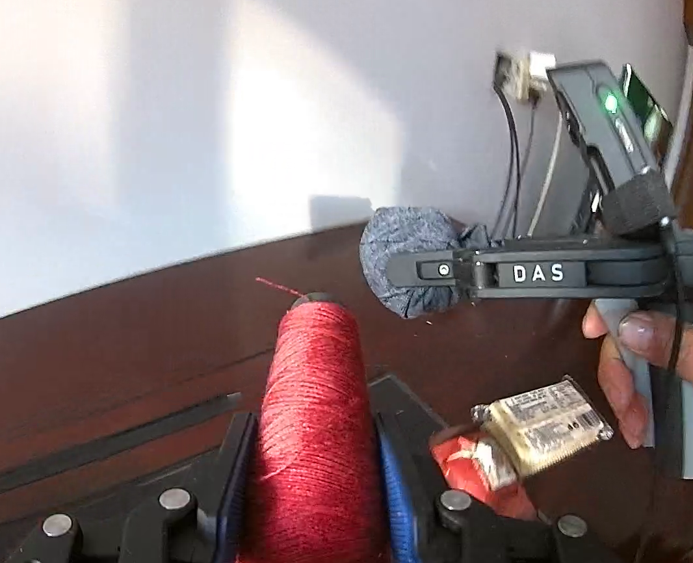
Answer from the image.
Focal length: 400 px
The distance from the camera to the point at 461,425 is 27cm.
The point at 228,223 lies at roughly 45cm from the camera.
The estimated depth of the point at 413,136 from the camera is 57cm.
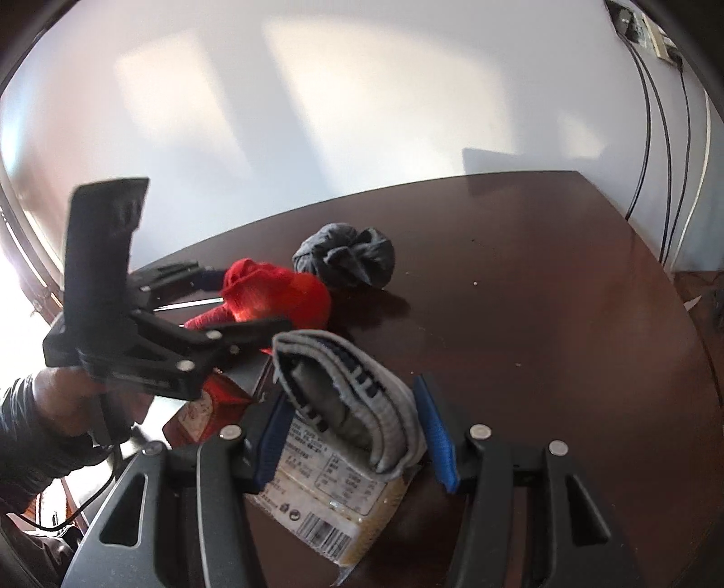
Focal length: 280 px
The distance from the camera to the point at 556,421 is 11cm.
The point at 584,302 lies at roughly 15cm from the camera.
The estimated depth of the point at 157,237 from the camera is 57cm.
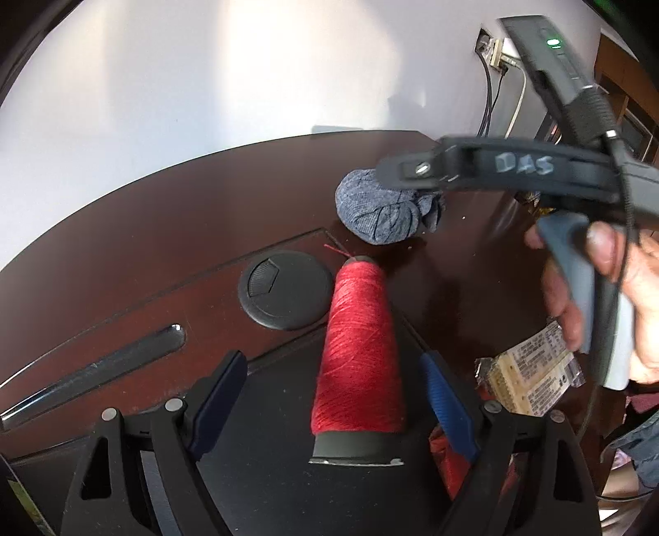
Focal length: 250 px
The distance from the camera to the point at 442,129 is 45cm.
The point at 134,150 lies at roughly 18cm from the camera.
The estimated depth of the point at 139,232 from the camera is 17cm.
